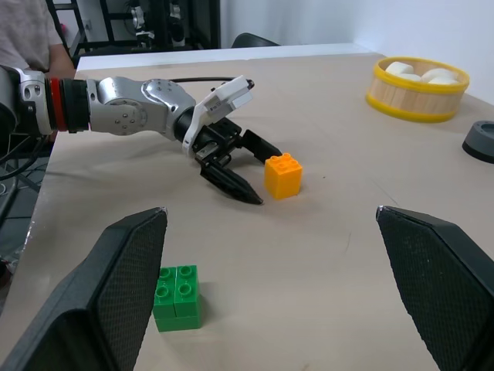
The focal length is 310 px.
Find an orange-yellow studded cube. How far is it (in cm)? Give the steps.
Position in the image: (282, 169)
Edges: (283, 154), (283, 198)
Span in pixels = 198 - 154 = 44 px
True span ≈ 4.9 cm
Depth = focal length × true span / span in pixels = 310 × 4.9 / 44 = 34.5 cm
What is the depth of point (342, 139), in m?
0.46
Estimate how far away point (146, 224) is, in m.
0.08
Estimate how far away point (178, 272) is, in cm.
21.5
